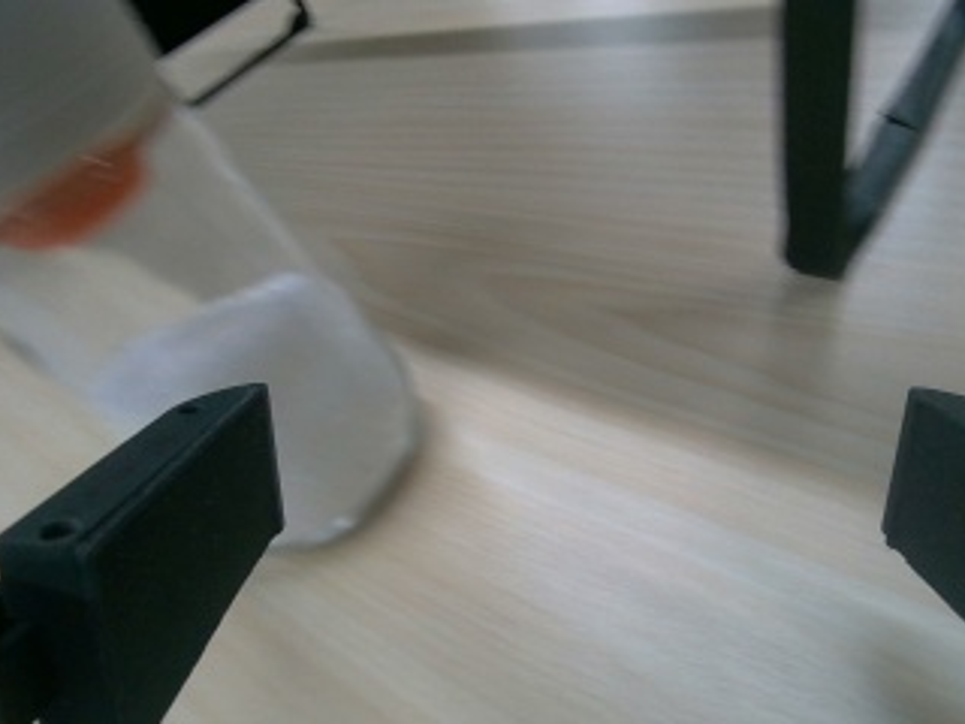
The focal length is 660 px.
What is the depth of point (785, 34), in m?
0.127
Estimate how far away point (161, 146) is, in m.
0.111
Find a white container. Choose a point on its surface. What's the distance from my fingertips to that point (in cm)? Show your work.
Where the fingertips would meet: at (572, 399), depth ≈ 11.2 cm
White container: at (70, 200), depth ≈ 10.2 cm
Ahead = object depth − fingertip depth = 10.2 − 11.2 = -1.0 cm
Right of the fingertips ≈ -7.9 cm
Down from the fingertips ≈ -3.2 cm
Straight-line distance = √(ahead² + right² + down²) = √((-1.0)² + (-7.9)² + (-3.2)²) = 8.6 cm
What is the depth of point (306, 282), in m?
0.140
